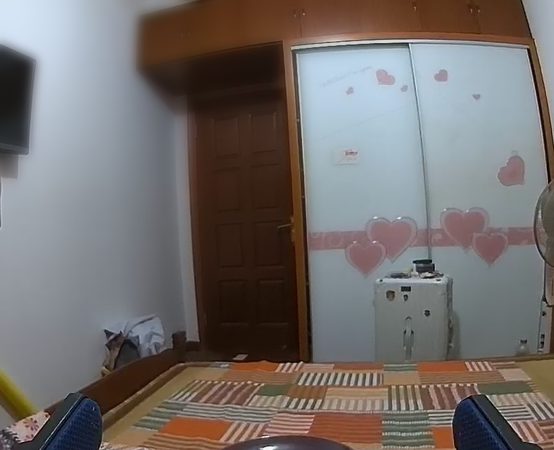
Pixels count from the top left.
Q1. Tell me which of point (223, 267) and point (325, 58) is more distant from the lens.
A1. point (223, 267)

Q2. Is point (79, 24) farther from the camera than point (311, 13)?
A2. no

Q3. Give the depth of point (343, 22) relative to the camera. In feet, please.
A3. 7.6 ft

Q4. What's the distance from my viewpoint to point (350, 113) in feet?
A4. 7.7 ft

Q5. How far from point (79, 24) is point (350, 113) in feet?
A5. 5.4 ft

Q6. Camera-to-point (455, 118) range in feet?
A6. 7.2 ft

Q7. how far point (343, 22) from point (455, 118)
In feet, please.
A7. 2.9 ft

